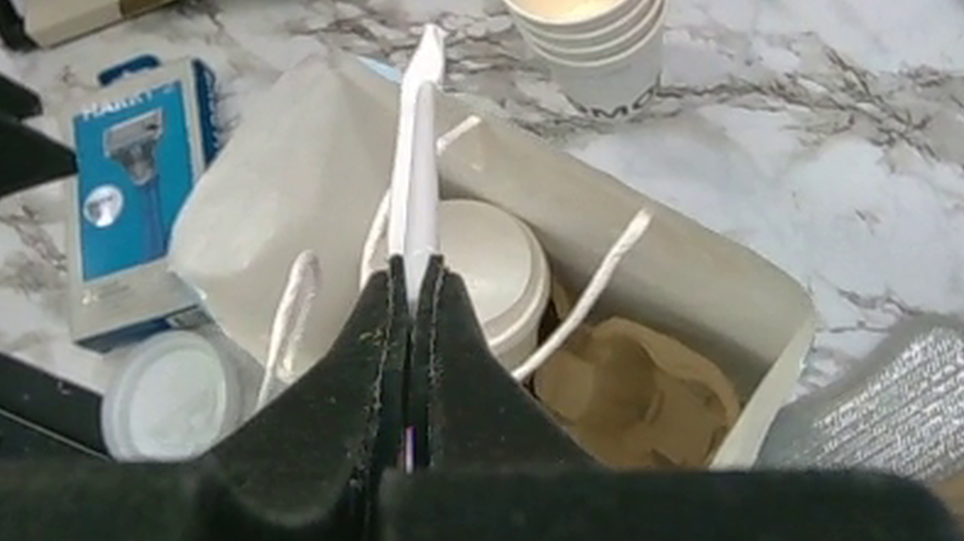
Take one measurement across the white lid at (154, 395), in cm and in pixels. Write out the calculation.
Actual size ≈ 9.2 cm
Edges: (106, 395), (241, 395)
Apparent size = 241 − 106 = 135 px
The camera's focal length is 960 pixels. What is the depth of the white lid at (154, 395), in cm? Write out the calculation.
Depth = focal length × actual size ÷ apparent size = 960 × 9.2 ÷ 135 = 65.4 cm
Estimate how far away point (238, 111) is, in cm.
71.7
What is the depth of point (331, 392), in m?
0.093
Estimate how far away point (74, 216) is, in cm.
68.1
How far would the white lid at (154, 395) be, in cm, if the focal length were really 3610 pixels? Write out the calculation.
Depth = focal length × actual size ÷ apparent size = 3610 × 9.2 ÷ 135 = 246.0 cm
